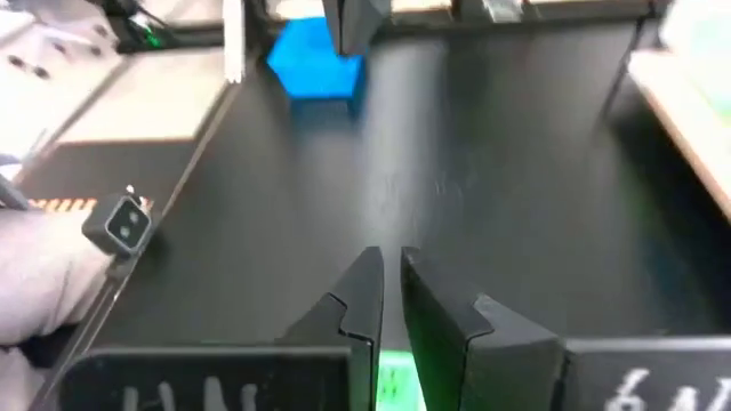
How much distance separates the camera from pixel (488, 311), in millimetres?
69 millimeters
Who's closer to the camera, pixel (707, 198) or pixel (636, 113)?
pixel (707, 198)
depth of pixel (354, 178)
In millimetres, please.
411 millimeters
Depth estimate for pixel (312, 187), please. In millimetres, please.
410 millimeters
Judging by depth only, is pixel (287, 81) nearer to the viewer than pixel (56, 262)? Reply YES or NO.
NO
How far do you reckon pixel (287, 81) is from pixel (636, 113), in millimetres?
431 millimeters
